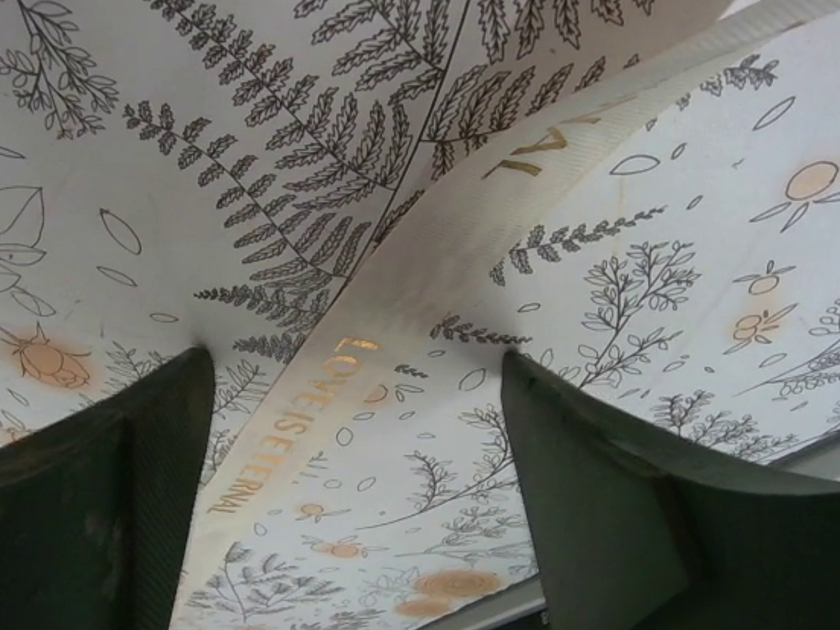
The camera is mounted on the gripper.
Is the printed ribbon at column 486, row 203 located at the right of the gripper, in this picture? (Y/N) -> Y
